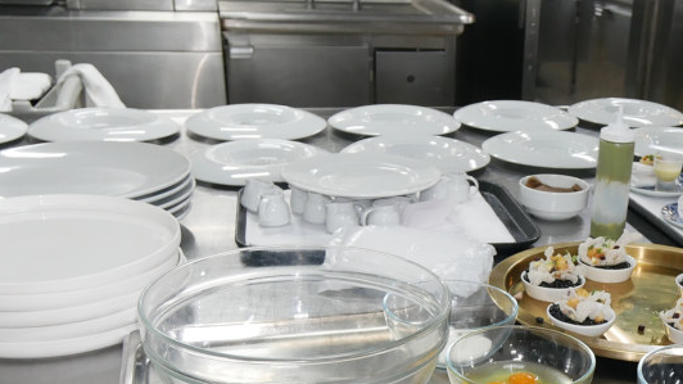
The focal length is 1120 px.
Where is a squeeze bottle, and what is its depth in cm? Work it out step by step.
Pixel: (613, 179)
Endpoints: (606, 238), (620, 104)
Apparent size = √((620 - 606)² + (238 - 104)²) = 135 px
True size ≈ 16.5 cm
Depth = focal length · true size / apparent size = 1120 · 16.5 / 135 = 136.9 cm
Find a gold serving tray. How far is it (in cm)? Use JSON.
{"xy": [654, 298], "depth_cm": 132.7}
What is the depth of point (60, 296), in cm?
108.5
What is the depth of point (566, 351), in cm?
111.8
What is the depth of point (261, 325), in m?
1.141
